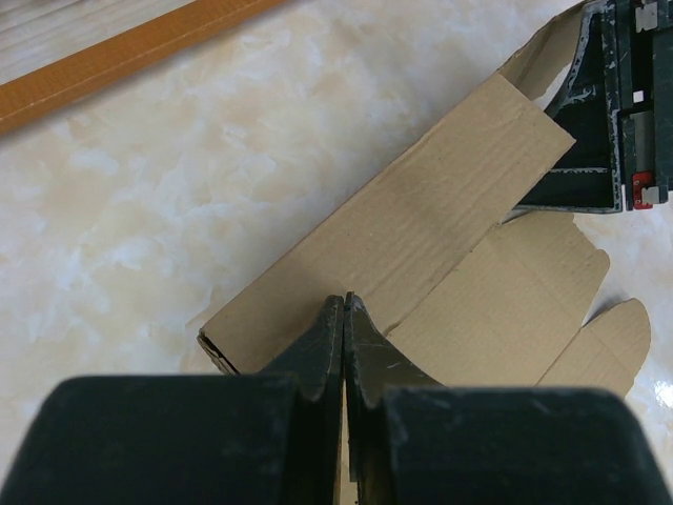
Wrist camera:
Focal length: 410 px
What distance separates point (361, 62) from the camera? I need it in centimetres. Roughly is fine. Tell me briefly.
Point (361, 62) appears at a camera distance of 28 centimetres.
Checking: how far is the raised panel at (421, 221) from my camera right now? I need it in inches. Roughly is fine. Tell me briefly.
Measured from the camera, the raised panel at (421, 221) is 6 inches away.
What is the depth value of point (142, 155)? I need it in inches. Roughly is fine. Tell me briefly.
The distance between the lens and point (142, 155) is 9 inches.
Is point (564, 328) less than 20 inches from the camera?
Yes.
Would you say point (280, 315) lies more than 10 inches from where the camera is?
No.
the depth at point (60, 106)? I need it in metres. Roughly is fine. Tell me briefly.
The z-distance from the camera to point (60, 106) is 0.22 metres.
